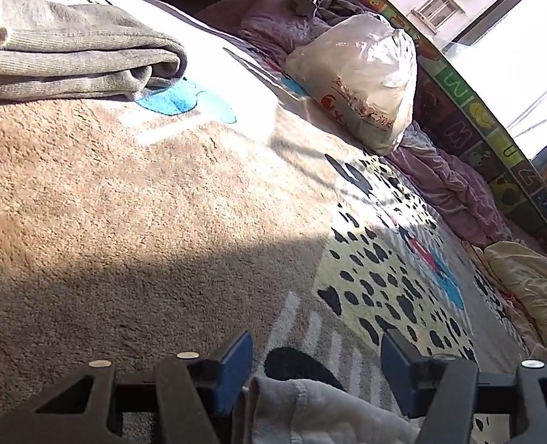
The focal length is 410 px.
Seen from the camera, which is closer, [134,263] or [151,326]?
[151,326]

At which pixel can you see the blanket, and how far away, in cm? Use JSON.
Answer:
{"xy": [72, 222], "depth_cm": 19.9}

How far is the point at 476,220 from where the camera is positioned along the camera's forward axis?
122.9 cm

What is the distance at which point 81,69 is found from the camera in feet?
0.828

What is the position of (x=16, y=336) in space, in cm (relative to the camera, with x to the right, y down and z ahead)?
(-10.5, 4.3, 13.3)

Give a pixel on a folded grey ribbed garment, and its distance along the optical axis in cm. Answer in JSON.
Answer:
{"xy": [45, 44], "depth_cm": 21.2}

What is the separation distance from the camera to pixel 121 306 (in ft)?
0.613

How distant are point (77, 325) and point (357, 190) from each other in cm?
56.7

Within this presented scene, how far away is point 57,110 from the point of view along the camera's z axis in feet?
0.823

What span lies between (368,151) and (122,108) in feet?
2.519

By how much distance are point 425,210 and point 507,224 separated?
70.3 cm

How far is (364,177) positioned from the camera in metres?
0.783

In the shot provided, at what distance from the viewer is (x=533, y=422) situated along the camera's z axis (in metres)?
0.057

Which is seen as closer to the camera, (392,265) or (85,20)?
(85,20)

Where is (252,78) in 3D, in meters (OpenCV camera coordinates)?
(-0.042, -0.256, 0.692)

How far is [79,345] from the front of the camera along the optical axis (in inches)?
6.06

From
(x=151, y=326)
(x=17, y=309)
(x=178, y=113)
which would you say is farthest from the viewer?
(x=178, y=113)

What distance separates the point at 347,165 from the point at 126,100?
505 mm

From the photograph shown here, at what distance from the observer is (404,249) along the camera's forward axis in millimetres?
609
